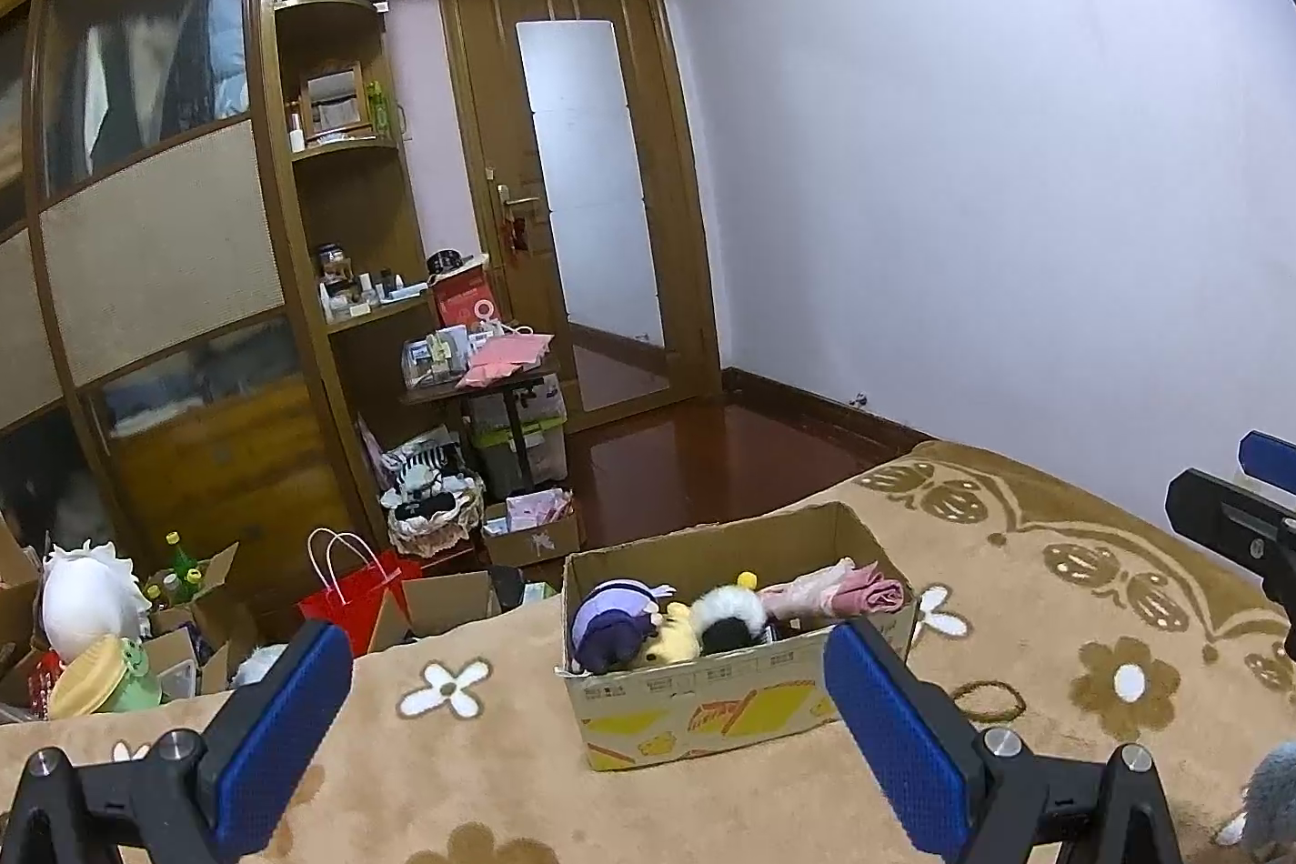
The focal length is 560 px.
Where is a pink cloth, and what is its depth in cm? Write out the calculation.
Position in the image: (497, 357)
Opposite edges: (467, 371), (551, 336)
Size in pixels = sqrt((551 - 467)^2 + (371 - 336)^2) = 91 px
Physical size ≈ 21.5 cm
Depth = focal length * physical size / size in pixels = 560 * 21.5 / 91 = 132.3 cm
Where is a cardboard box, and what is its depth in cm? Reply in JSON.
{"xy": [756, 694], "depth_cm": 34.1}
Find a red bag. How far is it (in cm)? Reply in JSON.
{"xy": [351, 599], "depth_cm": 93.6}
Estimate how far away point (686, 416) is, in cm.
228.3
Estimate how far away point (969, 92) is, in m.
0.94
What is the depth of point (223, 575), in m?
0.94
